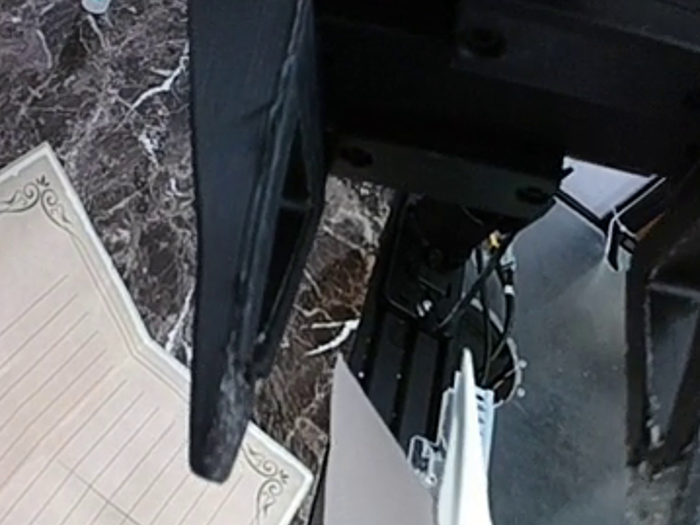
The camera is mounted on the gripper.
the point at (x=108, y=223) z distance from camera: 16.2 inches.
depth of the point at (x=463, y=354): 20.4 inches.
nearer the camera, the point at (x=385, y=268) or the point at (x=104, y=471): The point at (x=104, y=471).
